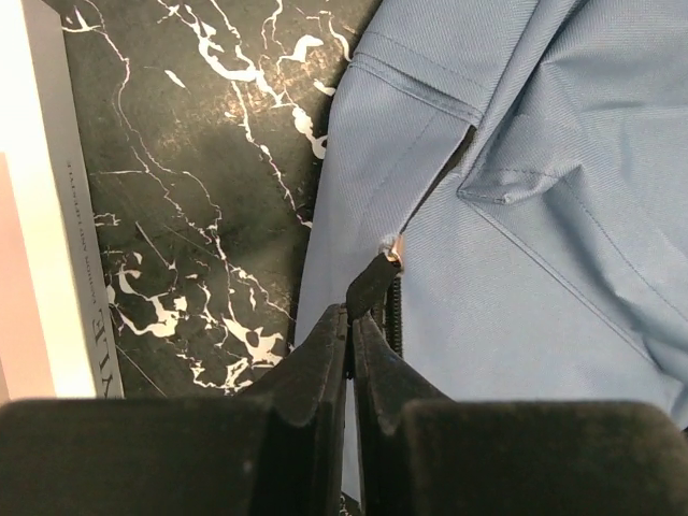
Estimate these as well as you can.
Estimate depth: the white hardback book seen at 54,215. 17.7 cm
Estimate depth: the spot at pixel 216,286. 24.0 cm
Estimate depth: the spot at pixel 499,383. 26.2 cm
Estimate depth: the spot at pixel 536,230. 24.4 cm
